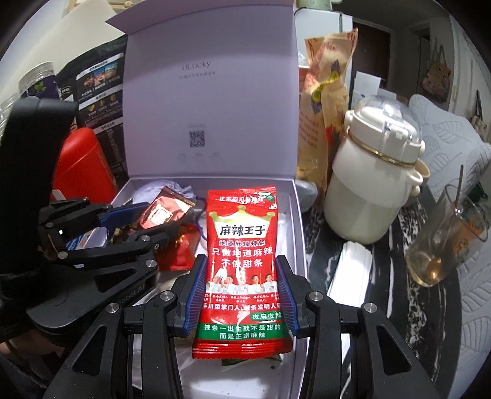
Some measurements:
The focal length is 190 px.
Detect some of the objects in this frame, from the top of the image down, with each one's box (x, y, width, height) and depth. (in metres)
- beige snack bag: [297, 29, 61, 169]; 0.147 m
- white plastic jug: [324, 97, 101, 147]; 0.134 m
- white paper strip: [327, 242, 45, 119]; 0.147 m

